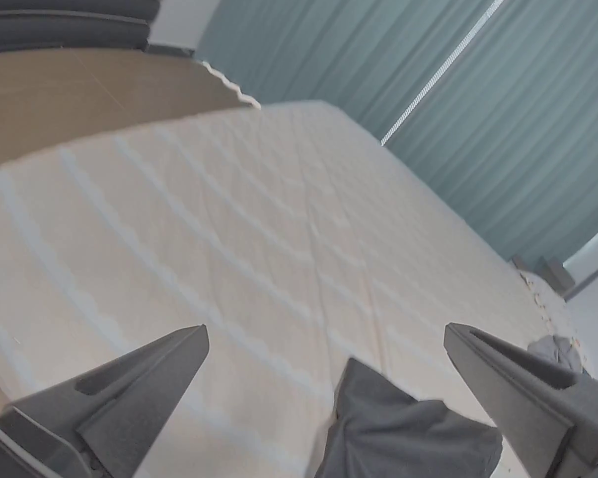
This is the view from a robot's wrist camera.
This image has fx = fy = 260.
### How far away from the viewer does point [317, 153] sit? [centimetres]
Looks like 65.1 centimetres.

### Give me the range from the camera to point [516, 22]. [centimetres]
The depth is 84.4 centimetres.

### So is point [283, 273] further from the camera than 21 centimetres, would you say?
Yes

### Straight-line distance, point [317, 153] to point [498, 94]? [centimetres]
They're about 138.9 centimetres apart.

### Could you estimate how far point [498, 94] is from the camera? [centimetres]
Looks like 112.1 centimetres.

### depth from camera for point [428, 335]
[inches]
About 16.4 inches from the camera.

